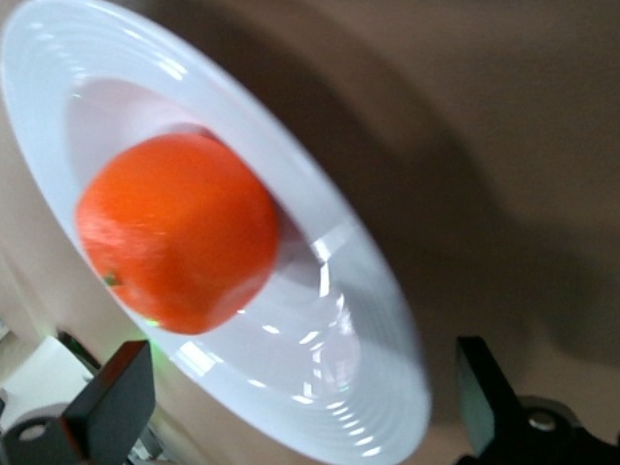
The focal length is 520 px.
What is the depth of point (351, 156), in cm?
16.6
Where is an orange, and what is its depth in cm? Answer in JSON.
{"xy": [177, 231], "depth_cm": 15.8}
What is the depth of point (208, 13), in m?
0.170
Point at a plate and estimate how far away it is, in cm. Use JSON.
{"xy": [44, 51], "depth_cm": 18.3}
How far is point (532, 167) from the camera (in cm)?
12.9
